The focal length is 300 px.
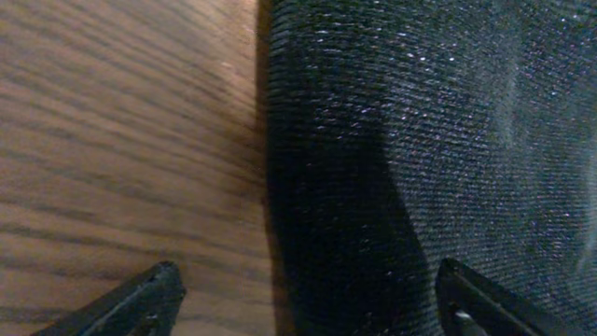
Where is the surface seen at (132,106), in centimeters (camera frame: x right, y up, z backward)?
(-5.3, 2.0, -9.5)

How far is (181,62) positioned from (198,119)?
20mm

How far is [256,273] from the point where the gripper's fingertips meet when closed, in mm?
29

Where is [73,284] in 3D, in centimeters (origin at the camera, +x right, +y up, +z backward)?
(-6.5, -3.3, -8.5)

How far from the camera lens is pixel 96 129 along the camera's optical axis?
90mm

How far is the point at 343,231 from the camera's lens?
4.48 inches

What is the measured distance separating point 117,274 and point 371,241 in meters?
0.088

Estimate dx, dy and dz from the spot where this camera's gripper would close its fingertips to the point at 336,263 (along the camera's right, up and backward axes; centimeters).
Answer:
(1.4, -0.2, -1.9)

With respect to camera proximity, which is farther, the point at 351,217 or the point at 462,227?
the point at 462,227

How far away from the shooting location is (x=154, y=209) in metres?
0.098

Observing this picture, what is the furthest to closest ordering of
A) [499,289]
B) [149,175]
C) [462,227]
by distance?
1. [462,227]
2. [149,175]
3. [499,289]

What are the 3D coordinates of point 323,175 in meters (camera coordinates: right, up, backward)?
(0.008, -0.002, -0.111)

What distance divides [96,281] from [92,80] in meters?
0.059

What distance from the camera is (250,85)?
0.119 meters

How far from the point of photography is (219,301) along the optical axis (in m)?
0.109

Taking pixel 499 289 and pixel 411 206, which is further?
pixel 411 206

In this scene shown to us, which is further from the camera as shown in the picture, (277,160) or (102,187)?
(277,160)

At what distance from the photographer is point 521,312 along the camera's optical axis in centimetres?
6.2

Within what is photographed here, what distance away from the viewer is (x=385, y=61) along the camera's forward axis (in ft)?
0.389

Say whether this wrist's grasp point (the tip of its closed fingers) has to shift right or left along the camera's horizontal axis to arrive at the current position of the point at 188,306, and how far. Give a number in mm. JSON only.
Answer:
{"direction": "left", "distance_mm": 37}

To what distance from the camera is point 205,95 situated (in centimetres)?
10.9

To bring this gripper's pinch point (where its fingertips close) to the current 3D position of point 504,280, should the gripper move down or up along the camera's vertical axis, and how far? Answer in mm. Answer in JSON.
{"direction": "down", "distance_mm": 28}

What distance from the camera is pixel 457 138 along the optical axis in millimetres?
143

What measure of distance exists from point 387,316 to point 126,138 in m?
0.115

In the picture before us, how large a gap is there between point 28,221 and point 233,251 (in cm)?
6.0

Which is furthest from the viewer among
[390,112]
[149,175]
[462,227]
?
[462,227]

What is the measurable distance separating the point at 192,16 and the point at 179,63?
0.72 inches
